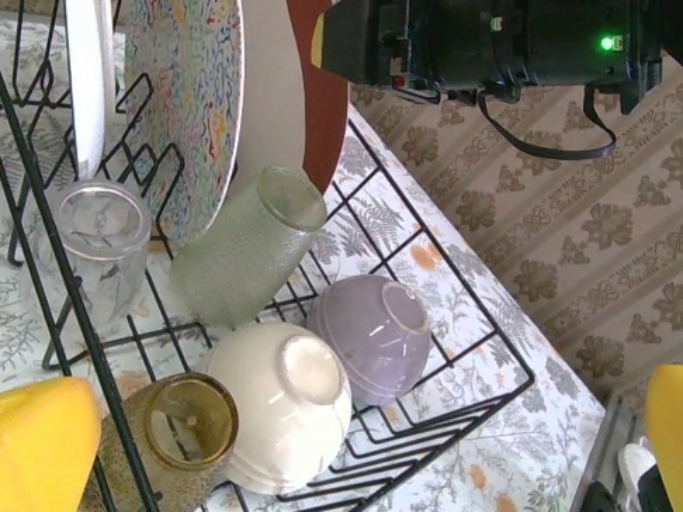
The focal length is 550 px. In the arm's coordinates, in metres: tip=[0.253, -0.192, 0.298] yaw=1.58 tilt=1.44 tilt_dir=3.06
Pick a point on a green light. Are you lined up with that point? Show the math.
Green light: pixel (605, 44)
Spot straight below the gripper: below the image
Gap right in the image ~ 0.099 m
Gap up in the image ~ 0.196 m
Image right, in the arm's axes = (cos(yaw), sin(yaw)) = (cos(1.58), sin(1.58)) = (-0.009, 1.000)
Image up, in the arm's axes = (-sin(yaw), cos(yaw)) = (-1.000, -0.009)
Move = gap right * image right + gap up * image up = 0.099 * (-0.009, 1.000) + 0.196 * (-1.000, -0.009) = (-0.197, 0.097) m
Target = tip + move = (0.253, -0.192) + (-0.197, 0.097) = (0.056, -0.095) m
Distance to move = sqrt((-0.197)**2 + 0.097**2) = 0.220 m
Lined up (within 0.02 m)? 0.220 >= 0.02, so no
